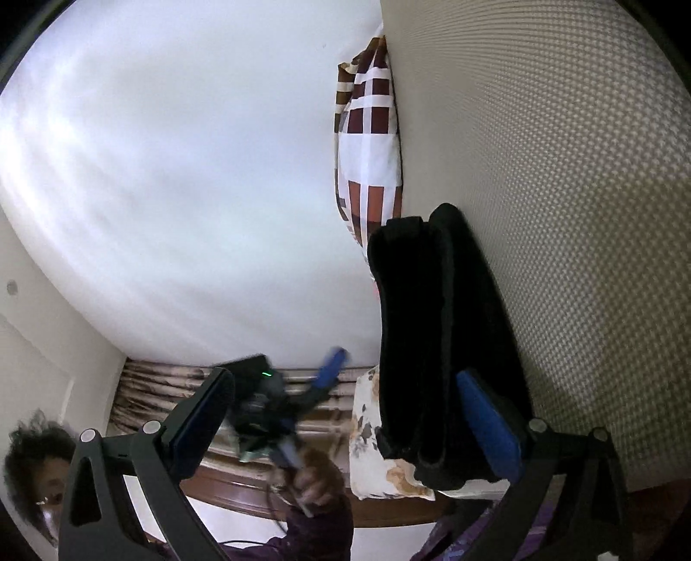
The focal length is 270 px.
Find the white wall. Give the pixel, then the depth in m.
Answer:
[173,173], 0.643 m

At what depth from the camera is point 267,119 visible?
21.78 inches

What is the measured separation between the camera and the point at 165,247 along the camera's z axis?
86.5cm

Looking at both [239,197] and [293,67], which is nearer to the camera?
[293,67]

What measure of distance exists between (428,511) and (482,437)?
1.472 meters

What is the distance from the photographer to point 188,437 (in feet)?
0.220

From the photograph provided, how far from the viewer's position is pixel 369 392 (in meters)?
1.161

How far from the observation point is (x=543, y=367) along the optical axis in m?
0.093

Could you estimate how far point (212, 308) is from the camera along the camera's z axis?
1.148m

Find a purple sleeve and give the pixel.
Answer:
[315,531]

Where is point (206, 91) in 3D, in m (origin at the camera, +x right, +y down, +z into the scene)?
(-0.355, -0.520, 0.467)

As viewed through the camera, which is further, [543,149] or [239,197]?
[239,197]

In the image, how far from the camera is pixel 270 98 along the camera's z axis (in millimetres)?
508

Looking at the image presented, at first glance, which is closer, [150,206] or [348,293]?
[150,206]

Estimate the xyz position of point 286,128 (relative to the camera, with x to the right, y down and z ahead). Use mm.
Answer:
(-147, -420, 576)

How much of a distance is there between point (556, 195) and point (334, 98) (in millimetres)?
621

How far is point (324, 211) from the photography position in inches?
30.39

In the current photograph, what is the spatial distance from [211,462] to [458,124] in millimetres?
1885
